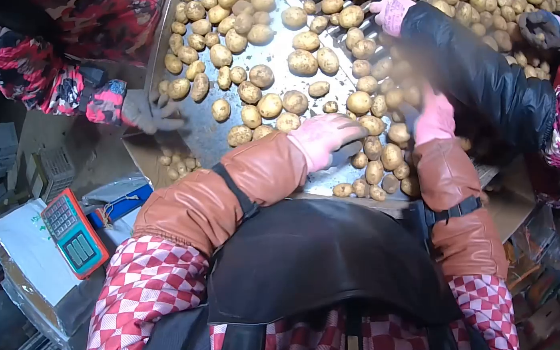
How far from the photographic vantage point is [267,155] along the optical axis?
365 millimetres

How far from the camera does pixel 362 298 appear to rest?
168 millimetres

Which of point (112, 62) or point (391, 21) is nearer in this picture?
point (391, 21)

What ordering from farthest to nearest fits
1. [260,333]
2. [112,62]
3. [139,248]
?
[112,62]
[139,248]
[260,333]

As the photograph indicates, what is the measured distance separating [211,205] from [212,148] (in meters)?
0.305

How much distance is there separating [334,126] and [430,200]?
0.209m

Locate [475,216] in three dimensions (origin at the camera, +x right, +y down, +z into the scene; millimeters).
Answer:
(300, 73, 288)

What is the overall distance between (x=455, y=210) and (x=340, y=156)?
221 millimetres

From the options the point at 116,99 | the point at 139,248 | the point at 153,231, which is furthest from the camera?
the point at 116,99

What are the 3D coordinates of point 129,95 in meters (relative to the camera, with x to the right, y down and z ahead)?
(-0.348, -0.174, 0.466)

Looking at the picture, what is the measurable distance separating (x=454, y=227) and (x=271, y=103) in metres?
0.422

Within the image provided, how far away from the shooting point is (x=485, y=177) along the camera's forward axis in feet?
1.426

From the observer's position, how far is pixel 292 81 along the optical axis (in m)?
0.517

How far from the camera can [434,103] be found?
0.366 m

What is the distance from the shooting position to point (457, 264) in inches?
10.86

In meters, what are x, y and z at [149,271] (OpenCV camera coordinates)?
(-0.125, 0.096, 0.201)

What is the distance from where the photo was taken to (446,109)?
36.5 cm

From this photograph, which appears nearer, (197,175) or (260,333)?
(260,333)

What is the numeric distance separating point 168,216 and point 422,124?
0.420m

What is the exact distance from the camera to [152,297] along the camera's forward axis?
0.167m

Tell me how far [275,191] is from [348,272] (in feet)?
0.633

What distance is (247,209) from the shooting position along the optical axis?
0.380m

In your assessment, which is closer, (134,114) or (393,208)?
(134,114)
